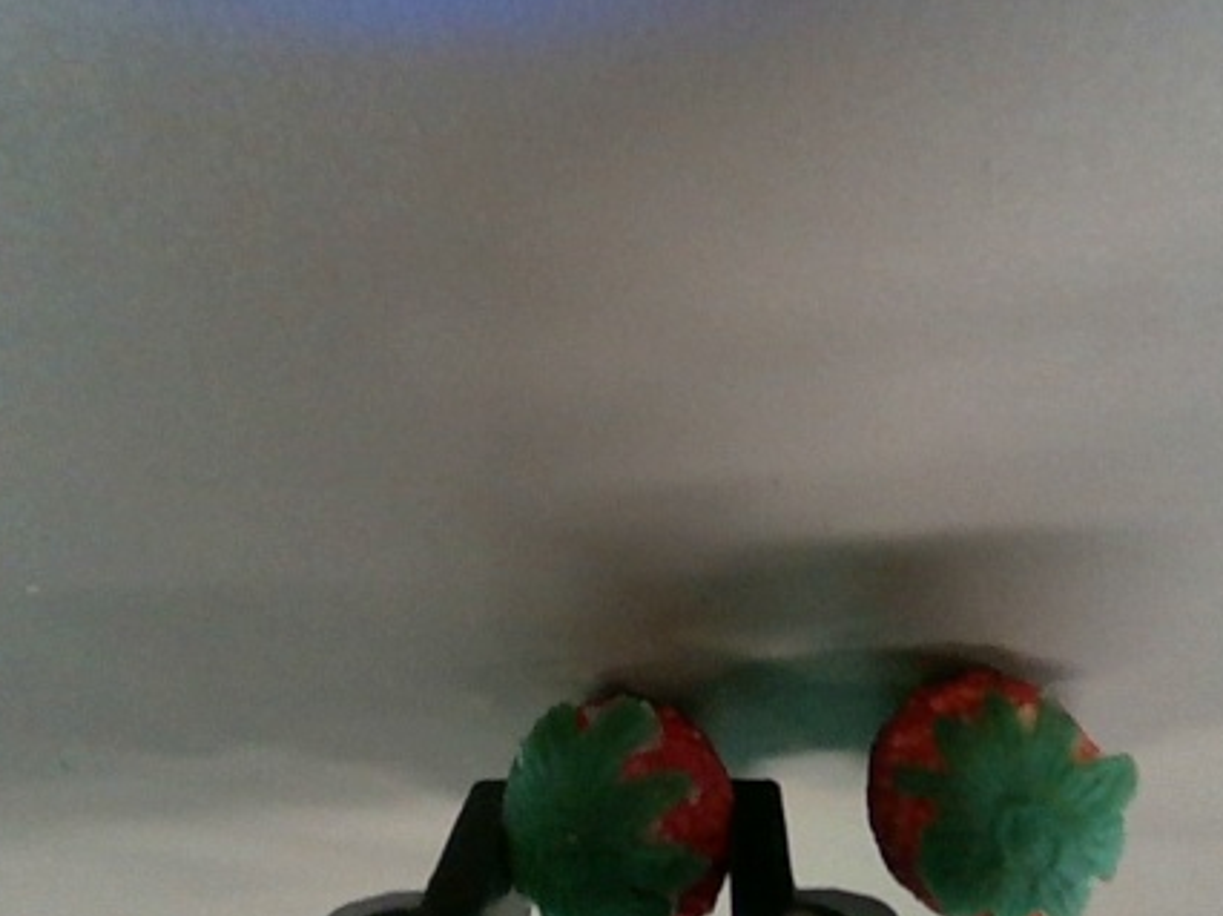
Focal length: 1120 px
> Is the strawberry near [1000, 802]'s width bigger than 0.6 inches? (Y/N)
Y
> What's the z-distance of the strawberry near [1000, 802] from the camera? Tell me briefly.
Maybe 5.0 inches.
